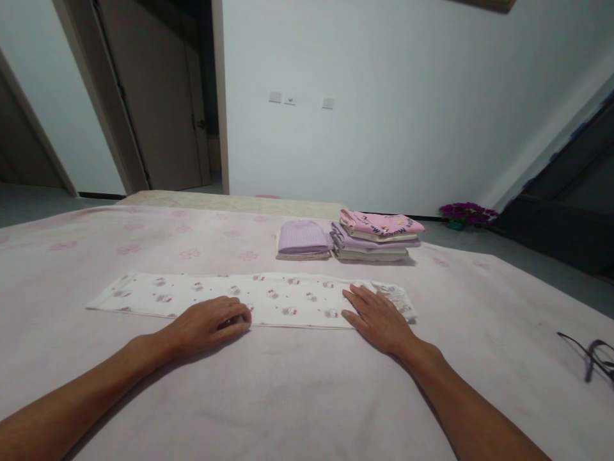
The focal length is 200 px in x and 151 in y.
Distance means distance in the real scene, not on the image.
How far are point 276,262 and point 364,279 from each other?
8.99 inches

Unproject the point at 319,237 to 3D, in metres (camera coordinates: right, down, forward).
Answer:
(0.035, 0.026, 0.556)

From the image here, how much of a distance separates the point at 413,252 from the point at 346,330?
0.467 metres

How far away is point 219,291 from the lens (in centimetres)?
40.5

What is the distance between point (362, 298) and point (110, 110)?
86.31 inches

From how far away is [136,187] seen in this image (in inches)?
71.67

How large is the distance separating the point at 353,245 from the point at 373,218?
12.7 centimetres

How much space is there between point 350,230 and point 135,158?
7.078ft

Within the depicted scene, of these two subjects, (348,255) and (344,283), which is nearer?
(344,283)

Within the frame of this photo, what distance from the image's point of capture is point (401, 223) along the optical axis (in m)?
0.538

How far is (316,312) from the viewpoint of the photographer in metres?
0.391

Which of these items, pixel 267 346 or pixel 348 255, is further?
pixel 348 255

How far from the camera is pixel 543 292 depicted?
57.5 cm

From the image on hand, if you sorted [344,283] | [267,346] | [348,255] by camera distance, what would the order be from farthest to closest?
[348,255], [344,283], [267,346]

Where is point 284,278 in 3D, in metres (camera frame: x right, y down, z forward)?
(-0.052, 0.144, 0.456)

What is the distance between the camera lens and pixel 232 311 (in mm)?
315

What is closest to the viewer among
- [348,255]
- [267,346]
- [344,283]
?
[267,346]

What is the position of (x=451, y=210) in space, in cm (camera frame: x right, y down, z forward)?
(157.8, -29.0, 224.2)

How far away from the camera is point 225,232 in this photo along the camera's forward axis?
2.086 ft

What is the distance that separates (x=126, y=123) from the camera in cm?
148.6

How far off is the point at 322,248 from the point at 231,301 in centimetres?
27.7

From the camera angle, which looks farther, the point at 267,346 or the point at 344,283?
the point at 344,283

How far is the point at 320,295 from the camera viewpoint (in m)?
0.432
